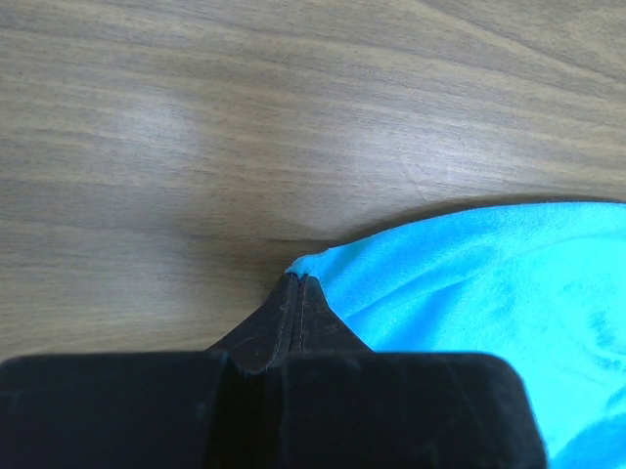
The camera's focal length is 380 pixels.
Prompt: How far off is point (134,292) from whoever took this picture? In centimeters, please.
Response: Looks like 15.6 centimeters.

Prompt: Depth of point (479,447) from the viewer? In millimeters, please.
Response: Roughly 29 millimeters.

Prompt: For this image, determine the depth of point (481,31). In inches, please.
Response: Roughly 6.1 inches.

